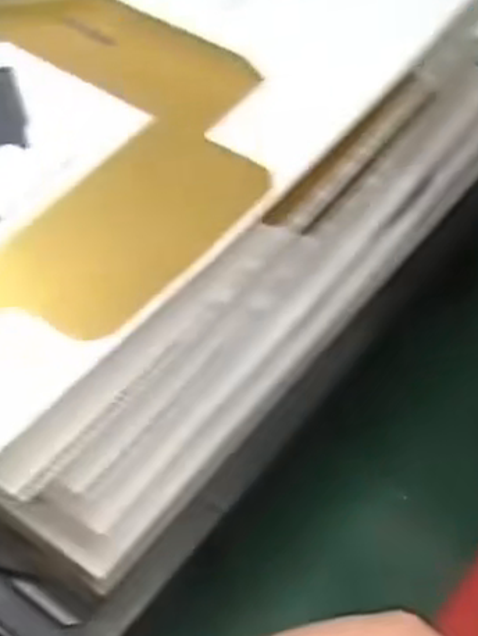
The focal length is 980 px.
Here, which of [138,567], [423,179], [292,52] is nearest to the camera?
[138,567]

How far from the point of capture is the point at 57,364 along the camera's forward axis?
1.086ft

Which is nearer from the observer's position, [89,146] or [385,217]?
[89,146]

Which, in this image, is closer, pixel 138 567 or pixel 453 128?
pixel 138 567

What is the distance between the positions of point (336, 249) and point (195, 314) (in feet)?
0.29

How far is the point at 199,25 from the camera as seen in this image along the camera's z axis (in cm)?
43.5

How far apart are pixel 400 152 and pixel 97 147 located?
5.26 inches

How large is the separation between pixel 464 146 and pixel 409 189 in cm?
5.9

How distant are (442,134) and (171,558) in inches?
9.21

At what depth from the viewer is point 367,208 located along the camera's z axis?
1.413 feet

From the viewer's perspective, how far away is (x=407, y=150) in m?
0.44

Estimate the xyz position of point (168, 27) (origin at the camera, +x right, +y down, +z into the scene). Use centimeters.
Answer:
(-3.1, -12.7, 43.8)

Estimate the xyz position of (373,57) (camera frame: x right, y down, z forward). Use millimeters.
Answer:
(55, -106, 410)

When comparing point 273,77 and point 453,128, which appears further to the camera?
point 453,128

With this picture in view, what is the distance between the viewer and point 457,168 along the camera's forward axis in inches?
19.50

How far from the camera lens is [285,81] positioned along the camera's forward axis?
0.41m

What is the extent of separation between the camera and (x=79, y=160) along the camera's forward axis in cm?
39.5

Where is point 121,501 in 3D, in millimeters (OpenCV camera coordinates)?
(-44, 69, 363)

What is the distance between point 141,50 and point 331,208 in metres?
0.11

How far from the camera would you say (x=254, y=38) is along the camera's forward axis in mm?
425

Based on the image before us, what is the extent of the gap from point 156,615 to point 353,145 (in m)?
0.21

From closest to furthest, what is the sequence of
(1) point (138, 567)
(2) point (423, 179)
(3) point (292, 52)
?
(1) point (138, 567) → (3) point (292, 52) → (2) point (423, 179)

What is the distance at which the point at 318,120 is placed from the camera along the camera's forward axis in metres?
0.39
